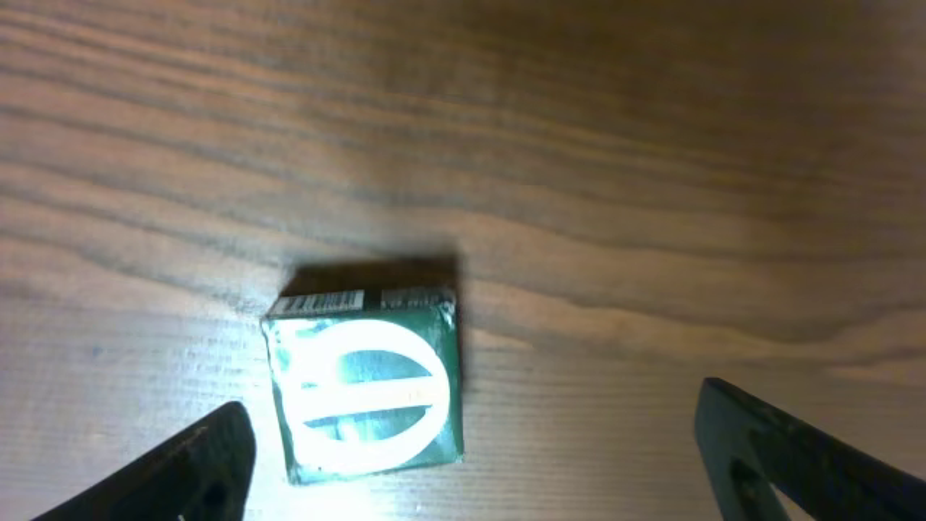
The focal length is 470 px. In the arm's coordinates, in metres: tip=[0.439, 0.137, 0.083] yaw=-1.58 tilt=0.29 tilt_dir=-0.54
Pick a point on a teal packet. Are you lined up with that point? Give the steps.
Teal packet: at (362, 345)
Spot straight below the gripper: (432, 334)
Error right in the image ≈ -0.022 m
Error up in the image ≈ -0.003 m
Image right, in the arm's axes = (cos(yaw), sin(yaw)) = (cos(-1.58), sin(-1.58)) = (-0.009, -1.000)
Image up, in the arm's axes = (-sin(yaw), cos(yaw)) = (1.000, -0.009)
Move = error right * image right + error up * image up = -0.022 * (-0.009, -1.000) + (-0.003) * (1.000, -0.009) = (-0.003, 0.022) m
Goal = tip + move = (0.439, 0.137) + (-0.003, 0.022) = (0.436, 0.159) m
Distance to move = sqrt((-0.003)^2 + 0.022^2) = 0.022 m
Lined up (within 0.02 m)? 0.022 >= 0.02, so no
